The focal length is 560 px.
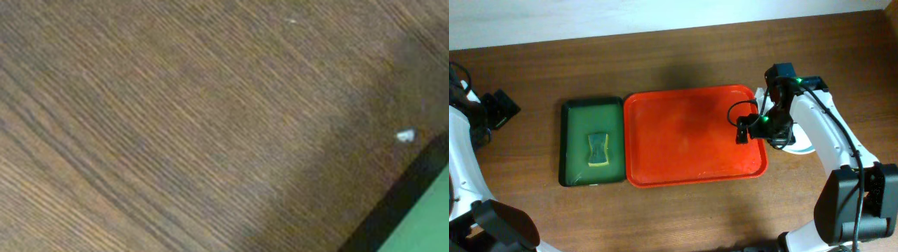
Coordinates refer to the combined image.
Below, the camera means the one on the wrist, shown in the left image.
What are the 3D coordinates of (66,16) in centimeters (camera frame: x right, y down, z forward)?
(-7.5, -5.1, 26.9)

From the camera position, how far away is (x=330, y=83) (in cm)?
29.2

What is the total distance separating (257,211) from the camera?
11.40 inches

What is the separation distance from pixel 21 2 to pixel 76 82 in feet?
0.14

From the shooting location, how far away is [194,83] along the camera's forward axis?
0.921ft

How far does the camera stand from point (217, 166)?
0.28 metres

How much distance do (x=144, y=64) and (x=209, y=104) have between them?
0.123ft

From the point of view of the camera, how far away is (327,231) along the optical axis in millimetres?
297

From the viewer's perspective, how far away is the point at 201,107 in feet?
0.93

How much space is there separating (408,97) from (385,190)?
50 mm

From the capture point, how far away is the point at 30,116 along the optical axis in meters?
0.27

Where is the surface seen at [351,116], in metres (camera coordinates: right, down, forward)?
(0.065, -0.004, 0.295)

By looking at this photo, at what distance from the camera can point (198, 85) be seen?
0.28 meters

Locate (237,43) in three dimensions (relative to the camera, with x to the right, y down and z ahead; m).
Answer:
(0.006, -0.040, 0.283)

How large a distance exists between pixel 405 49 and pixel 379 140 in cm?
4.8

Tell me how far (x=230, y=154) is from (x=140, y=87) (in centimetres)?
5.6

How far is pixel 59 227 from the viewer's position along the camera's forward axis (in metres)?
0.27

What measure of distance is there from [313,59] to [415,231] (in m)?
0.11
